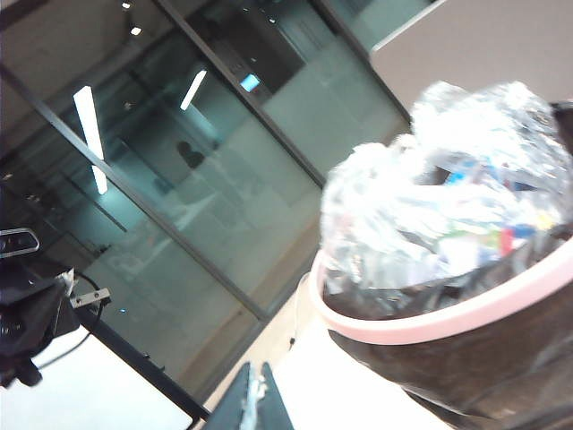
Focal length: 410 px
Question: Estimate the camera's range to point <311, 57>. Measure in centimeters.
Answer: 330.4 centimeters

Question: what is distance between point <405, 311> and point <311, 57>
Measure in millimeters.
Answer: 3330 millimeters

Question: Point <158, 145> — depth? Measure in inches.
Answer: 115.8 inches

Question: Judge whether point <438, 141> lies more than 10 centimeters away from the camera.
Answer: yes

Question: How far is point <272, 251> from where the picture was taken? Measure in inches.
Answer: 123.1 inches

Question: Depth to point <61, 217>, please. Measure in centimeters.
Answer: 272.7 centimeters

